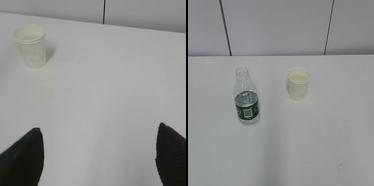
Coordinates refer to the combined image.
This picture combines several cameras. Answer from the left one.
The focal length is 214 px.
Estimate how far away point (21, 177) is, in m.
0.089
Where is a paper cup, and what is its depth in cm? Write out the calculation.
Location: (30, 46)
Endpoints: (28, 24), (30, 67)
Size in pixels = √((30 - 28)² + (67 - 24)²) = 43 px
Actual size ≈ 9.8 cm
Distance = focal length × actual size / size in pixels = 214 × 9.8 / 43 = 48.8 cm
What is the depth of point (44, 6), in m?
0.721
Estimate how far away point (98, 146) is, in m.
0.388
